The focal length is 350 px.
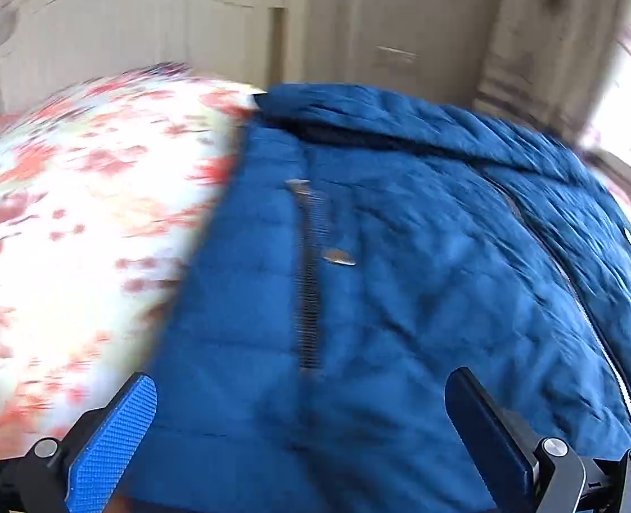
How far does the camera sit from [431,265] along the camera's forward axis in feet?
0.64

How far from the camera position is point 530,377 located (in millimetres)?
127

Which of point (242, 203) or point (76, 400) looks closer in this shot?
point (76, 400)

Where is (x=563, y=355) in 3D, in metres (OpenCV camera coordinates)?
(0.128, 0.048, 0.139)

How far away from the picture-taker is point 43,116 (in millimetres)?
349

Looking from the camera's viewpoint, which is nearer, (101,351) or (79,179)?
(101,351)

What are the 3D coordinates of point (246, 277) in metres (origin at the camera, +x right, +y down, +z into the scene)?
(-0.038, 0.012, 0.187)

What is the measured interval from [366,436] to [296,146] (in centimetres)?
29.7

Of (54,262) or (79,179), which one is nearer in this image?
(54,262)

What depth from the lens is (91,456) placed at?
2.32 inches

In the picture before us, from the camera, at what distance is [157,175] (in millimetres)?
294

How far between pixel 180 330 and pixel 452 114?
1.461 ft

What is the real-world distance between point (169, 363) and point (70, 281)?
11.1cm

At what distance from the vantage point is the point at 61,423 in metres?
0.12

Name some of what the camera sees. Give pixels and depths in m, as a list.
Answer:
- headboard (142, 18): 0.956 m

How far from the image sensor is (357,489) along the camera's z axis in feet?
0.31

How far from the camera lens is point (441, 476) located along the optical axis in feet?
0.32

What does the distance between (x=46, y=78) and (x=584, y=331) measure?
179.4 cm
